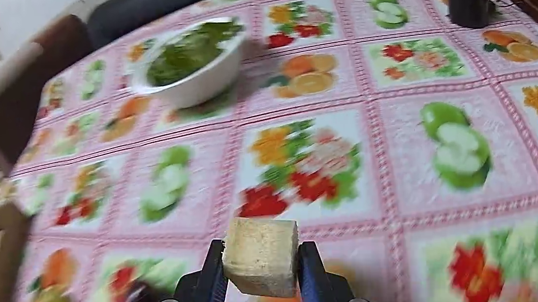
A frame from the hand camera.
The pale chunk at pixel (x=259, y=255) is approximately 3 centimeters in width.
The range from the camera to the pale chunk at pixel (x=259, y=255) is 11 centimeters.
